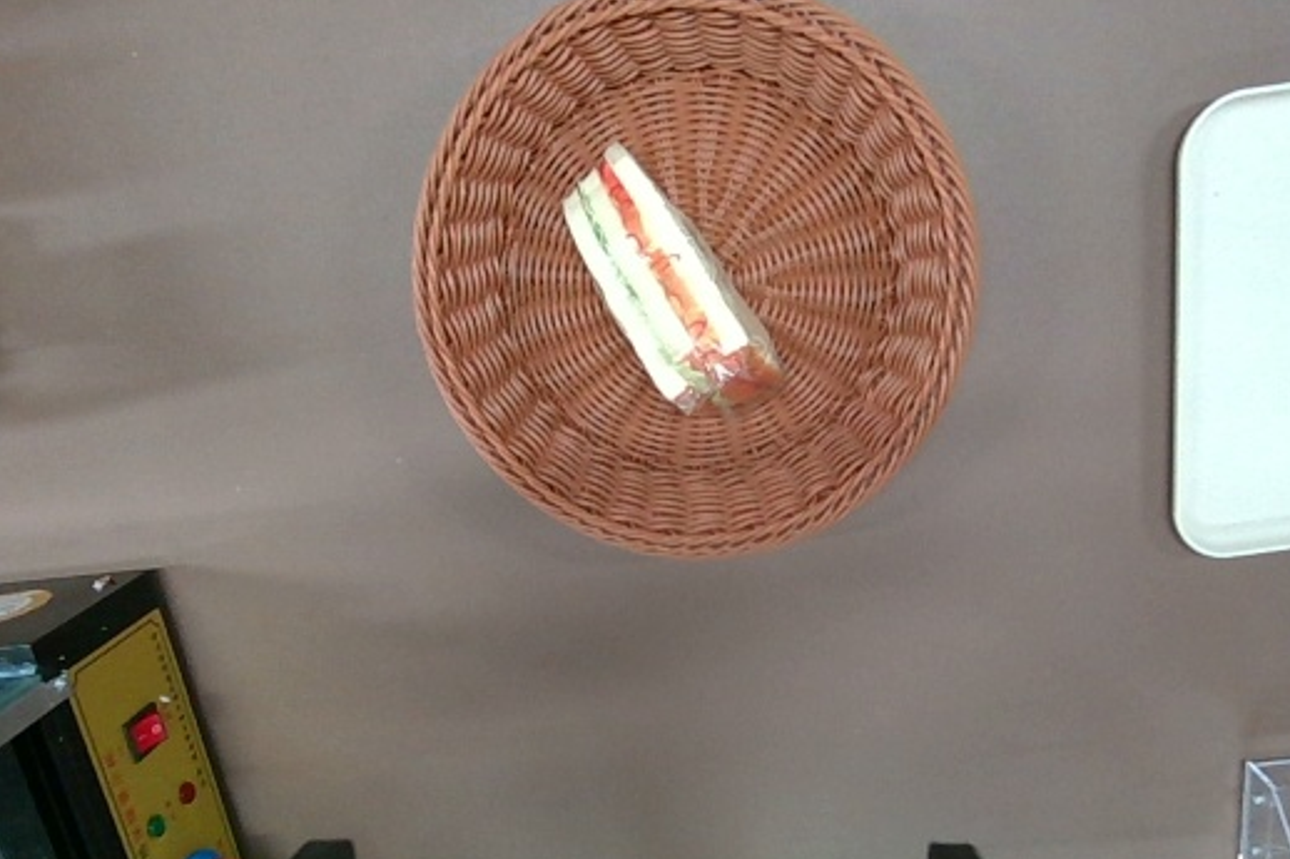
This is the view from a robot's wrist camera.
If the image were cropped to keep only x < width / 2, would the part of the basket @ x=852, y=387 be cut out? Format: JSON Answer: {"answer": "yes"}
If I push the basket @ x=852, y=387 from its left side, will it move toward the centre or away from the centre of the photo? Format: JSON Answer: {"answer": "away from the centre"}
